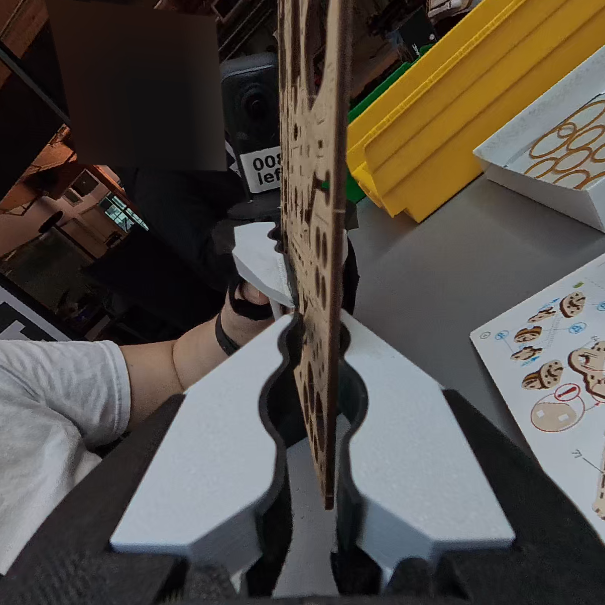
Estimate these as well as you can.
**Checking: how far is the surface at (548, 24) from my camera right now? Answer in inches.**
14.8 in, roughly.

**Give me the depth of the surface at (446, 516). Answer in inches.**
I'd estimate 2.5 in.

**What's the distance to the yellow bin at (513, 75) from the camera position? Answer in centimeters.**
39.1 cm from the camera.

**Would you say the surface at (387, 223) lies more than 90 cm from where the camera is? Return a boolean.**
false

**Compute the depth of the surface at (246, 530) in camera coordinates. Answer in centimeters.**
The surface at (246, 530) sits about 6.5 cm away.

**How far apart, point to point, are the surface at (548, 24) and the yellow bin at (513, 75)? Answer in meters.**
I'd say 0.043 m.

